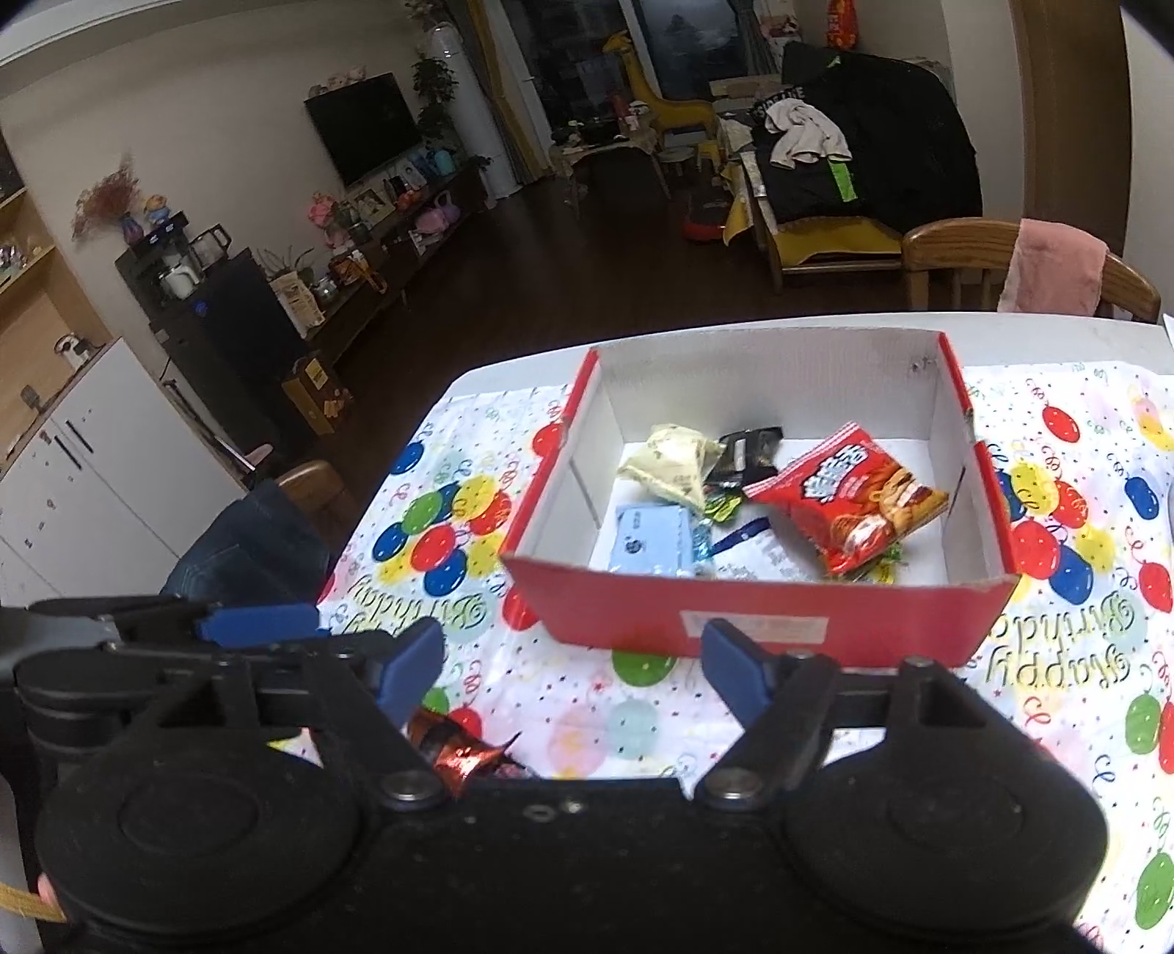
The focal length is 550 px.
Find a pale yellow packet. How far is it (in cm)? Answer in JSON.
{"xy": [674, 461], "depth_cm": 39.8}
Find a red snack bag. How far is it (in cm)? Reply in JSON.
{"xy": [850, 498], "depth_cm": 30.5}
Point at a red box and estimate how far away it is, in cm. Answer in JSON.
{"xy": [894, 382], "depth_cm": 35.9}
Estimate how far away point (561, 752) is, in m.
0.32
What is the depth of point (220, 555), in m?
0.55
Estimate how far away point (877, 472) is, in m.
0.31
